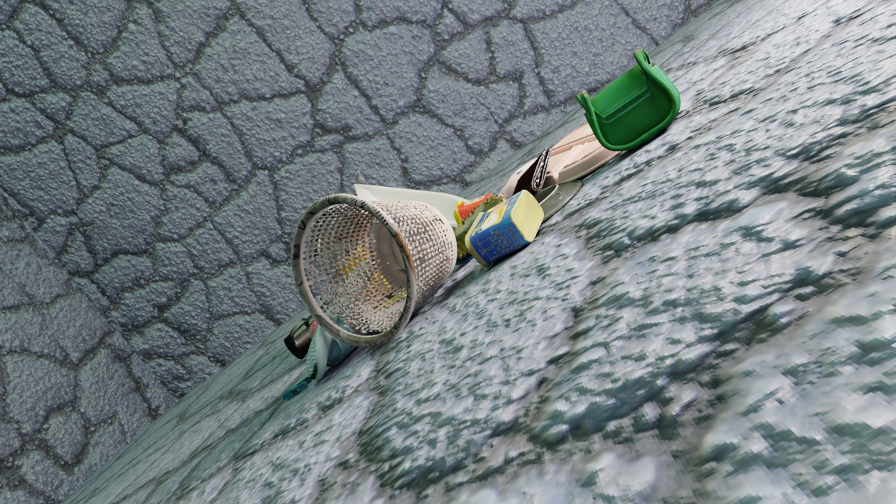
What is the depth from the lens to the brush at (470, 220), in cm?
109.6
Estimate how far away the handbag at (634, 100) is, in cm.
96.0
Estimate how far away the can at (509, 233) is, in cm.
90.9
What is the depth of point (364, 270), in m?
1.309
